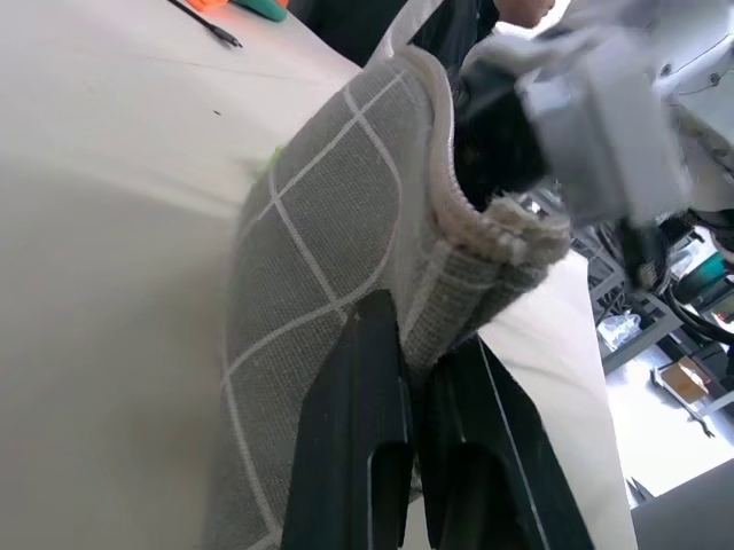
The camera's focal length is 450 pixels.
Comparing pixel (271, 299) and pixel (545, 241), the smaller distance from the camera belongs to pixel (545, 241).
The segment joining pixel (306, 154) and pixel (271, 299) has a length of 5 cm.
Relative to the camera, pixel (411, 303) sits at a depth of 7 cm.
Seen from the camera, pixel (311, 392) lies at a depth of 6 cm.
